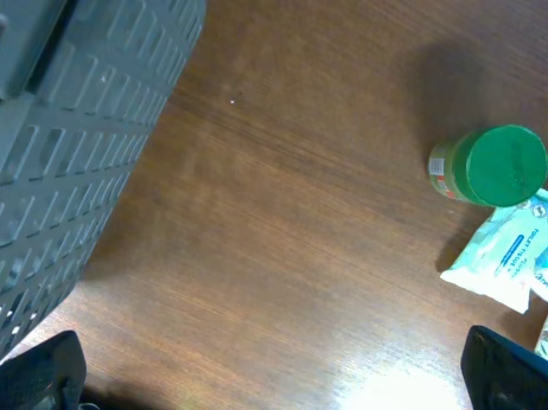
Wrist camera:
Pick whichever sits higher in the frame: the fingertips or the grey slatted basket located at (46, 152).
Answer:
the grey slatted basket located at (46, 152)
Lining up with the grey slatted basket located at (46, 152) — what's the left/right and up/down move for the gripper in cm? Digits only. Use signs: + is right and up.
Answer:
(-11, +2)
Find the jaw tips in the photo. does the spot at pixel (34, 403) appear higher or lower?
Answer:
lower
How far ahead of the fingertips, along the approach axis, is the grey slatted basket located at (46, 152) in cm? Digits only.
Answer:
10
